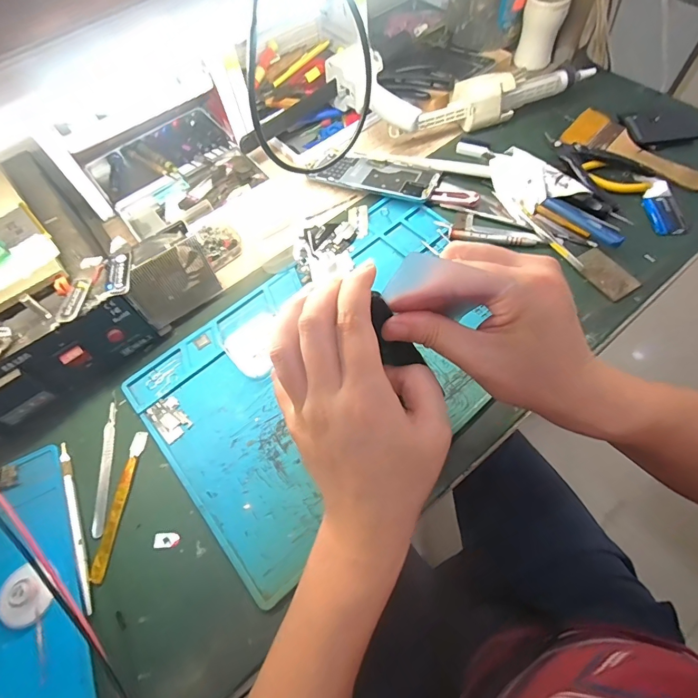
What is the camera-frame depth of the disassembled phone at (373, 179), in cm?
50.7
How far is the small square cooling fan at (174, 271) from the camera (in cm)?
40.7
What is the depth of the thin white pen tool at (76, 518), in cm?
34.5
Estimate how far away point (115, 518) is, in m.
0.348
